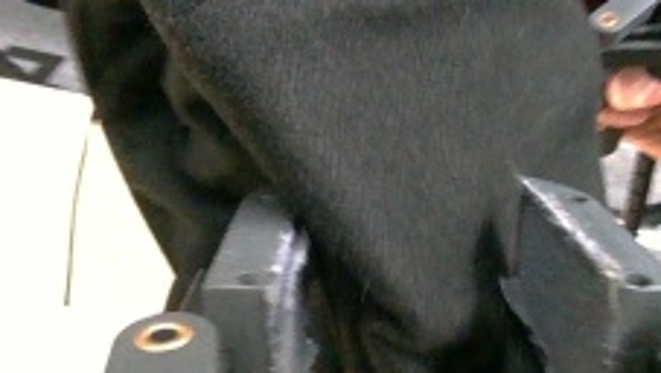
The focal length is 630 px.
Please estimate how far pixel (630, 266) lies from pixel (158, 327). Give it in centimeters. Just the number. 5.6
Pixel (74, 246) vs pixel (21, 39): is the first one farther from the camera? no
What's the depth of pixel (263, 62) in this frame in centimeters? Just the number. 10.7
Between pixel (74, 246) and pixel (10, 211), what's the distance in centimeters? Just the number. 4.8
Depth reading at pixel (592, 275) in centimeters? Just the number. 7.7
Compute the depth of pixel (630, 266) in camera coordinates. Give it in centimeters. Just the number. 7.4
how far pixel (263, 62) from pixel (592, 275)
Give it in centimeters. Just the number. 6.2
